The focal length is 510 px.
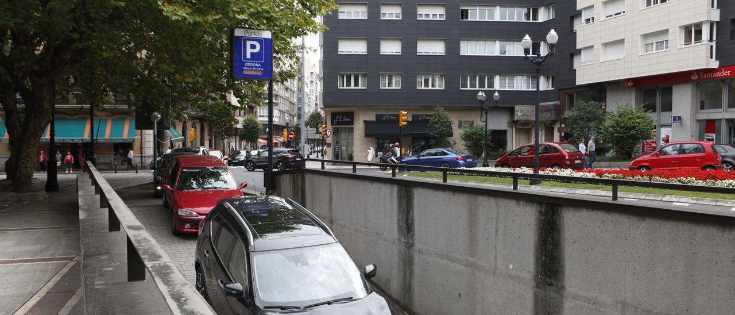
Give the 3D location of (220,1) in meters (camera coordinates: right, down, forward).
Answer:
(-3.79, -4.03, 13.18)

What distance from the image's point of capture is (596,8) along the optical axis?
37406 millimetres

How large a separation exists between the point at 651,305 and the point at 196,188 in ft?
31.2

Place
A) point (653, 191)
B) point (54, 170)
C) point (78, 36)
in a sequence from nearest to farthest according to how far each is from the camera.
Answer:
point (653, 191), point (78, 36), point (54, 170)

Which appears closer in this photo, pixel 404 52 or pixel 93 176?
pixel 93 176

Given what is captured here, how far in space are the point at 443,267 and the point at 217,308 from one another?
3747 millimetres

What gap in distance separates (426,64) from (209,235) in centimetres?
3946

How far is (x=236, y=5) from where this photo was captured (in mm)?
13406

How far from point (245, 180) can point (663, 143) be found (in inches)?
879

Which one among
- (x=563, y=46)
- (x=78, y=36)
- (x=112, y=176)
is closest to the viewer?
(x=78, y=36)

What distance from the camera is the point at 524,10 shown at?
44.9 meters

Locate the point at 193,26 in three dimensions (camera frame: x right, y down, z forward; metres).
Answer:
(-4.60, -3.46, 13.44)

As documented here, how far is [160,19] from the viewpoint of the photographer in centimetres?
1424

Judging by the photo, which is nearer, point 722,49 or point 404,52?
point 722,49

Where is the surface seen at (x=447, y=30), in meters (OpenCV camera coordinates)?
(6.96, -11.05, 44.25)

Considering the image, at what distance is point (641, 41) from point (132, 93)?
3106cm

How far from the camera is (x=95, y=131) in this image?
3656 centimetres

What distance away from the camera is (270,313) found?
4.90 meters

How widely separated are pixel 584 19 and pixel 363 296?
39463mm

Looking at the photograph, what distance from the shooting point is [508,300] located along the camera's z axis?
6695 millimetres

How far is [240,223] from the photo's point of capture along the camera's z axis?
5840mm

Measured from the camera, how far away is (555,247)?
6.05 metres

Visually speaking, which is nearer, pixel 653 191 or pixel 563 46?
pixel 653 191
